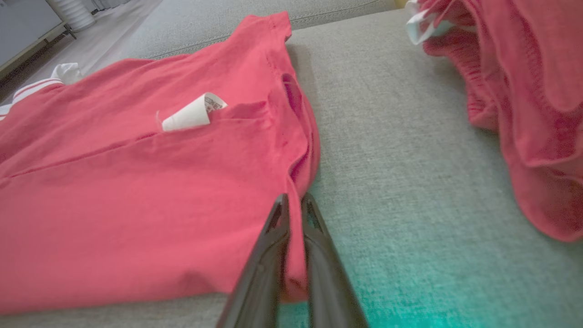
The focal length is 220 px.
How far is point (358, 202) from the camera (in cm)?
9.7
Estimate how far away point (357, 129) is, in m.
0.121
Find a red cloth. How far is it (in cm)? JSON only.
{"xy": [136, 202], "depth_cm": 11.3}
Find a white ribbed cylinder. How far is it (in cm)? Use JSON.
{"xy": [78, 15], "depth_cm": 215.0}
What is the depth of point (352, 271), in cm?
8.3
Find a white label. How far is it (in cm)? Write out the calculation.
Pixel: (191, 117)
Opposite edges: (174, 130), (220, 99)
Size in pixels = sqrt((220 - 174)**2 + (130 - 99)**2) = 55 px
Real size ~ 3.2 cm
Depth = focal length * real size / size in pixels = 220 * 3.2 / 55 = 12.8 cm
